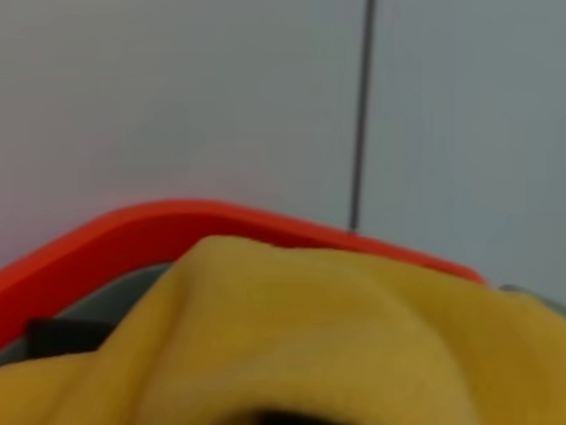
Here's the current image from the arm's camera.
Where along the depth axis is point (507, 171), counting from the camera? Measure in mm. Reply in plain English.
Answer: The range from the camera to point (507, 171) is 458 millimetres.
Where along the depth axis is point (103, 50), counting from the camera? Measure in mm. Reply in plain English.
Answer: The range from the camera to point (103, 50) is 322 millimetres.
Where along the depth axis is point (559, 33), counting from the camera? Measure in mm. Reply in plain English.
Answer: The range from the camera to point (559, 33) is 421 millimetres.
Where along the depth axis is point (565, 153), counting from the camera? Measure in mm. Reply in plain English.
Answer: The range from the camera to point (565, 153) is 468 millimetres.
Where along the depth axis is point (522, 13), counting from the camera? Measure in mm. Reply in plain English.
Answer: The range from the camera to point (522, 13) is 406 millimetres.
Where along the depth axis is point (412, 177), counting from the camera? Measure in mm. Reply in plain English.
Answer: The range from the camera to point (412, 177) is 433 millimetres.
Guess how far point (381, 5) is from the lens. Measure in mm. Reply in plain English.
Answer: By my estimate, point (381, 5) is 371 millimetres from the camera.
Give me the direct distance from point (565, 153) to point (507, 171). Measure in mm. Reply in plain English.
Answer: The distance separating point (565, 153) and point (507, 171) is roughly 35 millimetres.
